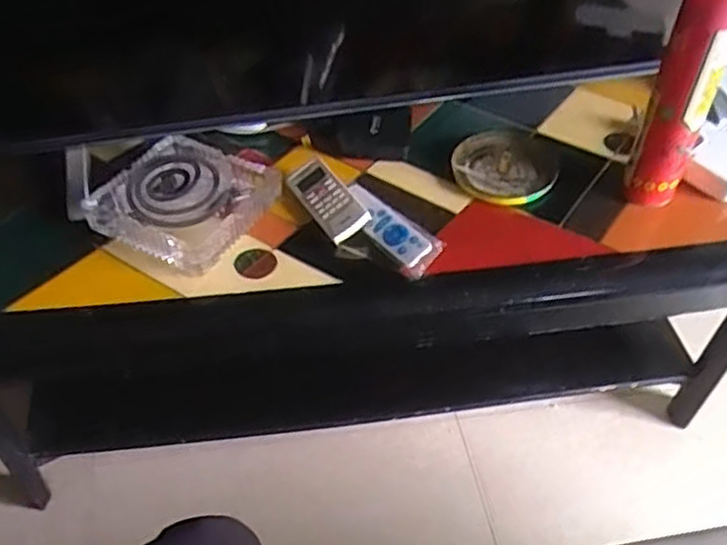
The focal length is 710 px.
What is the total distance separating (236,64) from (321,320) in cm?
54.6

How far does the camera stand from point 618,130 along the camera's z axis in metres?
1.078

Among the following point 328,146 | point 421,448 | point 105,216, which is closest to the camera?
point 105,216

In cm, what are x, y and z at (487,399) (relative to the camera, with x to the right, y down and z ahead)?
(19.1, 19.7, 108.5)

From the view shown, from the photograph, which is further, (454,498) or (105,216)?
(454,498)

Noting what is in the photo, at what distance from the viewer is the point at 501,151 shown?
1.011 meters

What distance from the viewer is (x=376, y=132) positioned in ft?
3.416

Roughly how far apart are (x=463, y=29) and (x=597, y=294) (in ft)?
1.891

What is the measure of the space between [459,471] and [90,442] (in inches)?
22.63

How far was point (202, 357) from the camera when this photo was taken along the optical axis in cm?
82.3

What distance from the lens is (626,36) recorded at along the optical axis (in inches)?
49.11

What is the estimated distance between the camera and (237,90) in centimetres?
117.9

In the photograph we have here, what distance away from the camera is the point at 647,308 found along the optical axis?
914 millimetres

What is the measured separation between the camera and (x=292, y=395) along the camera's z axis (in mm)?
958

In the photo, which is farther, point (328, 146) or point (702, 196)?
point (328, 146)

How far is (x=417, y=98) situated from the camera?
1.047 meters

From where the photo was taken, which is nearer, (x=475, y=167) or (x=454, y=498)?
(x=475, y=167)

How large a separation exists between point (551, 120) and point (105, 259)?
0.662 m

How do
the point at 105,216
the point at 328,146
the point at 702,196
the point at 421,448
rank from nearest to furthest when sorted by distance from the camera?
the point at 105,216 < the point at 702,196 < the point at 328,146 < the point at 421,448

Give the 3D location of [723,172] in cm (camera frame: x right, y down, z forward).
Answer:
(47.0, -12.8, 96.1)

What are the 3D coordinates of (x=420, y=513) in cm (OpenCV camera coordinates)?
(9.3, 39.2, 112.4)

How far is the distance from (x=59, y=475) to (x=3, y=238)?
16.37 inches

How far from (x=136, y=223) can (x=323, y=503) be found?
56.1 centimetres
